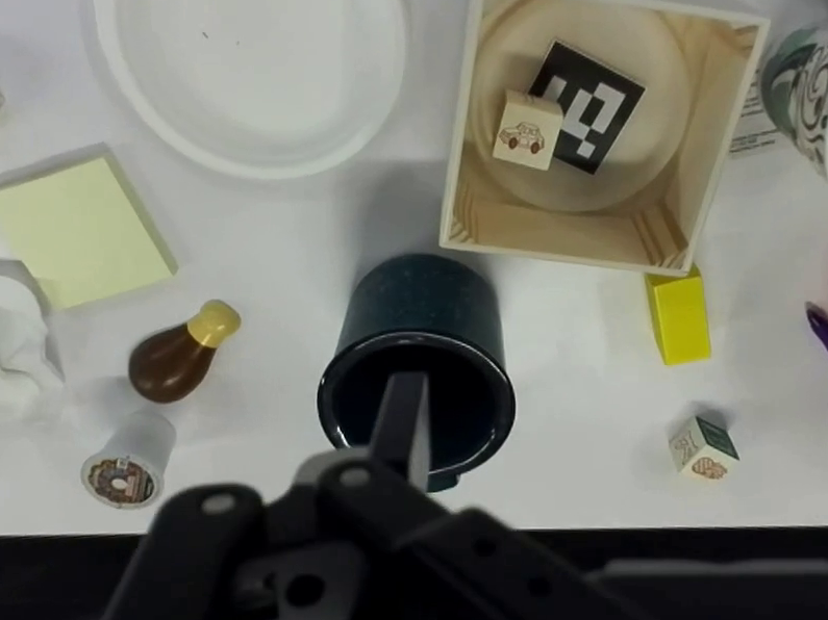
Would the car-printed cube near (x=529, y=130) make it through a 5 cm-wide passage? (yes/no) Yes.
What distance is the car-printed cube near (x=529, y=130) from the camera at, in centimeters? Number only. 38.2
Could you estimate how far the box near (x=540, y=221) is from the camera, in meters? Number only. 0.423
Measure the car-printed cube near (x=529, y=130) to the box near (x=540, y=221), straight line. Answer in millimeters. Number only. 59
